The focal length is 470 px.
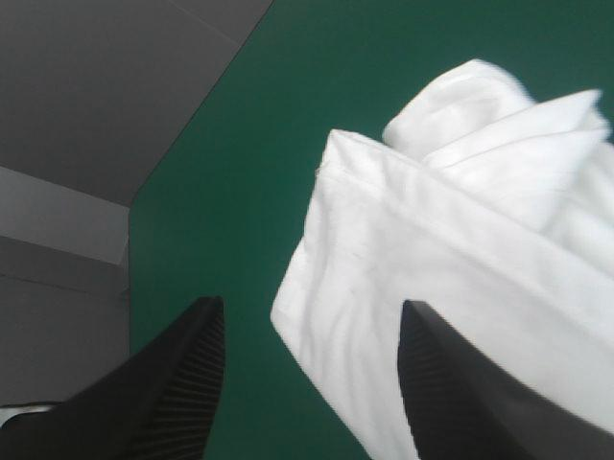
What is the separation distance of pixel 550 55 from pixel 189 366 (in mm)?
233

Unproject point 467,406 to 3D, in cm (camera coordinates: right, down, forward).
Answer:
(2.6, 3.2, 7.6)

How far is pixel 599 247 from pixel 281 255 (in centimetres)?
22.5

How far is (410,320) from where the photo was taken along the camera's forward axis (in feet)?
0.359

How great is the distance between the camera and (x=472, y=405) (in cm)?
7.5

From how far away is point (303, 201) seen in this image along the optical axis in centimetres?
36.4

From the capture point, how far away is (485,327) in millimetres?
214

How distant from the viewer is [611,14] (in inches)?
8.75

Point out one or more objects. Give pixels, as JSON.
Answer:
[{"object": "T-shirt", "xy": [451, 249]}]

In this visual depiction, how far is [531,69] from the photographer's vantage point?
0.806ft

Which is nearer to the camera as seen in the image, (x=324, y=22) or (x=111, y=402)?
(x=111, y=402)

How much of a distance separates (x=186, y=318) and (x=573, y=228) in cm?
16.6

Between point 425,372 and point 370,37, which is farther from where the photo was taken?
point 370,37

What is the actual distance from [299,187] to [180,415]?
292mm

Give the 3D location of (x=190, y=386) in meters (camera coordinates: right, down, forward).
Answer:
(-0.022, 0.035, 0.093)

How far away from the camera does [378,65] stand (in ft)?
1.116

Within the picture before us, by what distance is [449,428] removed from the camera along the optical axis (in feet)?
0.279
